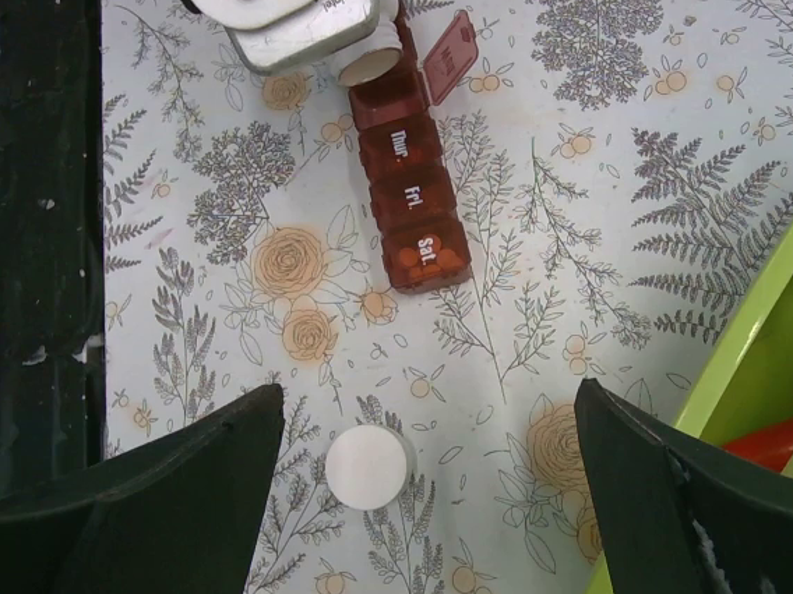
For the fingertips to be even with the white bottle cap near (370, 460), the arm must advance 0.033 meters.
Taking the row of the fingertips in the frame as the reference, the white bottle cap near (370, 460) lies below it.
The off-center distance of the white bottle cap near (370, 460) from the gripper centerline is 0.028 meters left.
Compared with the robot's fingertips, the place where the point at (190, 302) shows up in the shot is higher.
